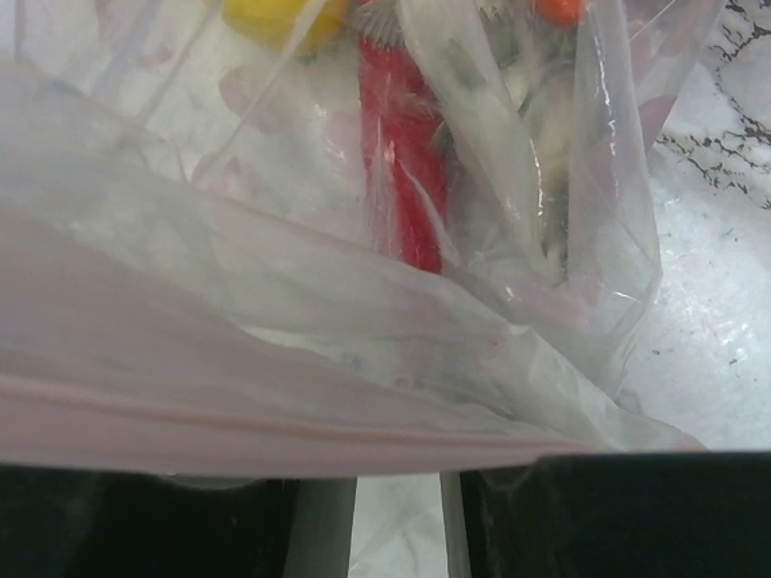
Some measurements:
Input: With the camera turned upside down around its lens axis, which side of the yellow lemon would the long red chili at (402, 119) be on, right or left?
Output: left
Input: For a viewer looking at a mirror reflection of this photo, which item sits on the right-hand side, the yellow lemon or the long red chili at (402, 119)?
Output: the yellow lemon
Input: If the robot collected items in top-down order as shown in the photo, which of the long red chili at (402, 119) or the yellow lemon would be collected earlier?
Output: the yellow lemon
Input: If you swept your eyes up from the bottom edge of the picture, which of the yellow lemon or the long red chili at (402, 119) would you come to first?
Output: the long red chili
